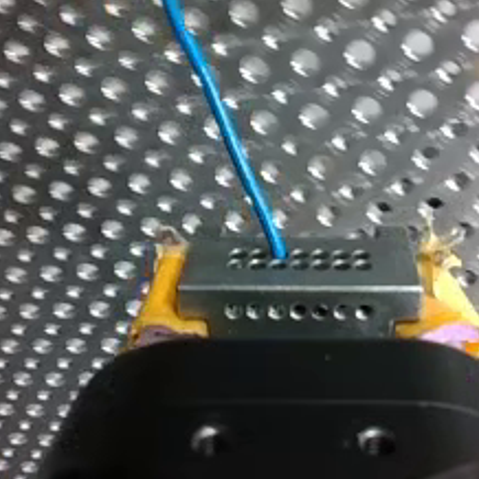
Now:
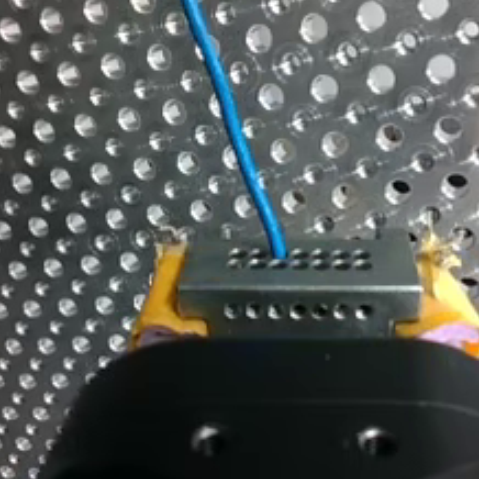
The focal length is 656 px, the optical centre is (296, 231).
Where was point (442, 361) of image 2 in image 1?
on the gripper
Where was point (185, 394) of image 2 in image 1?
on the gripper
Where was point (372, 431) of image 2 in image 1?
on the gripper
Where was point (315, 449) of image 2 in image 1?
on the gripper
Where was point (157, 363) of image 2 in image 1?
on the gripper
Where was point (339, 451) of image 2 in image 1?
on the gripper
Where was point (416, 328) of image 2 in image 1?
on the gripper
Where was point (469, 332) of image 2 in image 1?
on the gripper
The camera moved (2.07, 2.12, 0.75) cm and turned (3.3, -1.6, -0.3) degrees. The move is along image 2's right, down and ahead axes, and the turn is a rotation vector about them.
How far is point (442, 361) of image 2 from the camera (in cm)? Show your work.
Same point in image 1: it moves with the camera, so can't triangulate
Depth: about 8.3 cm
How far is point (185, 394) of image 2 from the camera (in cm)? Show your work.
Same point in image 1: it moves with the camera, so can't triangulate
Depth: about 7.9 cm
